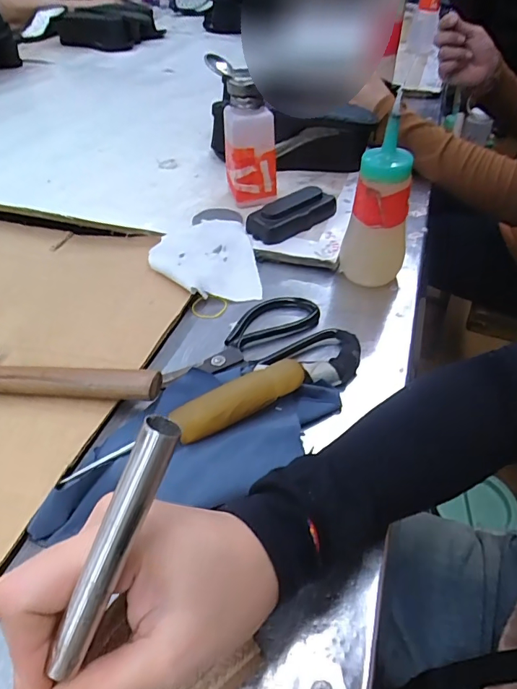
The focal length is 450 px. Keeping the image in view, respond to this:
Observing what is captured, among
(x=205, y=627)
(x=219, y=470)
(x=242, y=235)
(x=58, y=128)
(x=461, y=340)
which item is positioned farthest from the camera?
(x=461, y=340)

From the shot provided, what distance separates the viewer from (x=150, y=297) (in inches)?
17.47

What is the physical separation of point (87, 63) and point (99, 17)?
13.5 cm

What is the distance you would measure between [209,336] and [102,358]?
97 millimetres

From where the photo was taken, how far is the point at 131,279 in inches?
18.83

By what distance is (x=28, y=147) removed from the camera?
67.8cm

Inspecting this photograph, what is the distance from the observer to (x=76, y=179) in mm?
612

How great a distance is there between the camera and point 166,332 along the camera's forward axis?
0.40 metres

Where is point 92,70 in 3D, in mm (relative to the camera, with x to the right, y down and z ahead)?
(-383, -633, 1038)

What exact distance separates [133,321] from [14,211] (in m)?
0.29

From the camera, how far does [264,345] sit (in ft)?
1.36

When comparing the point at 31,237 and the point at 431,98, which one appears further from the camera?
the point at 431,98

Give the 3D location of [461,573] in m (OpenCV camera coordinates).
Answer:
(0.190, 0.213, 0.419)

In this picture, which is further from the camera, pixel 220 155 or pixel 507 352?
pixel 220 155

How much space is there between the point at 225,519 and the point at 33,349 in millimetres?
299

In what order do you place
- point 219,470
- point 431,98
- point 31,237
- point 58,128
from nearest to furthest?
point 219,470
point 31,237
point 58,128
point 431,98

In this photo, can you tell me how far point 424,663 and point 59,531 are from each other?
33.3 cm

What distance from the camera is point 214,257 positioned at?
0.49m

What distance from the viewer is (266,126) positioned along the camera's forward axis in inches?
19.58

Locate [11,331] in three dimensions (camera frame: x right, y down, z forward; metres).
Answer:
(-0.241, -0.012, 0.439)

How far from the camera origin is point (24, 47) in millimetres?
1125

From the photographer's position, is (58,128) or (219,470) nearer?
(219,470)

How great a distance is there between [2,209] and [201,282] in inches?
12.79
